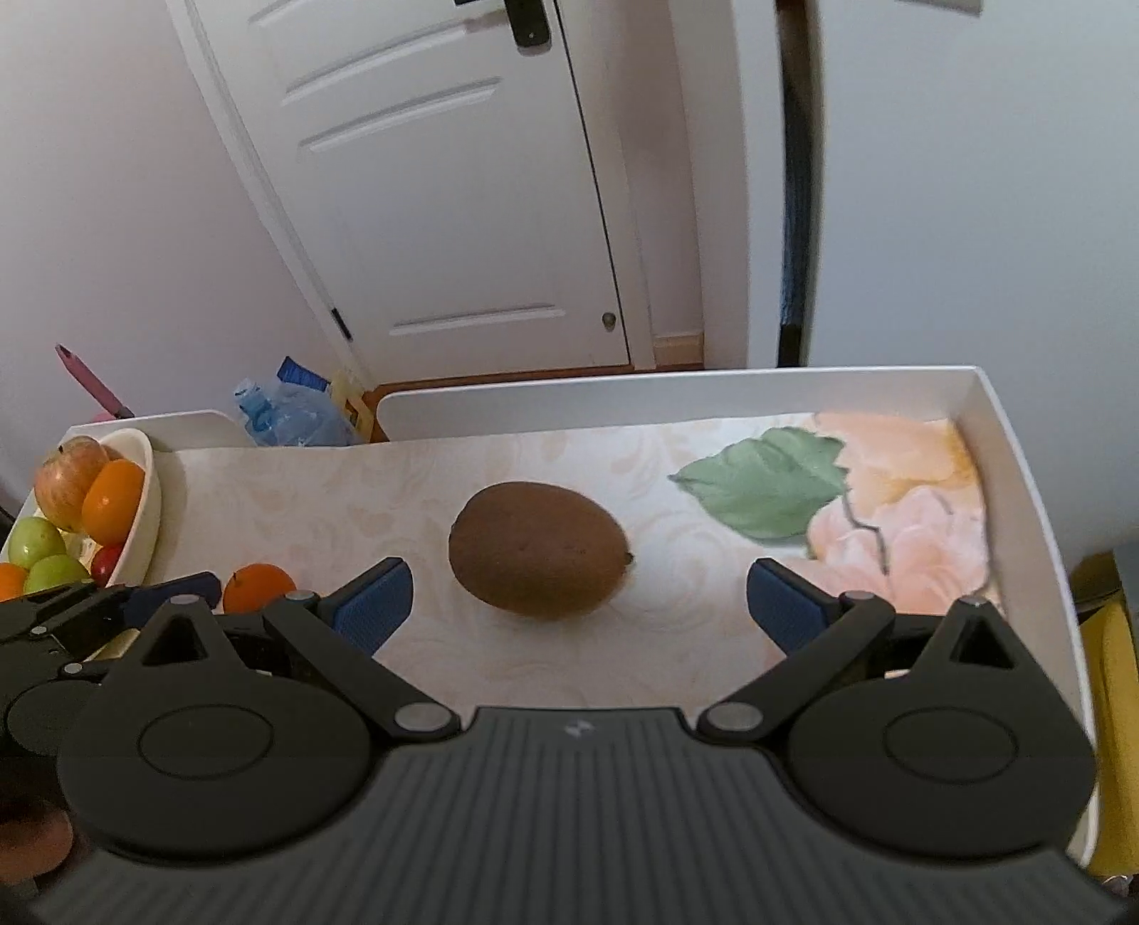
The width across the brown kiwi works out to 64 millimetres.
The Euclidean distance from the blue plastic bag at pixel (292, 420) to the brown kiwi at pixel (538, 559) measures 876 millimetres.
Out of the brown kiwi and the blue plastic bag, closest to the camera is the brown kiwi.
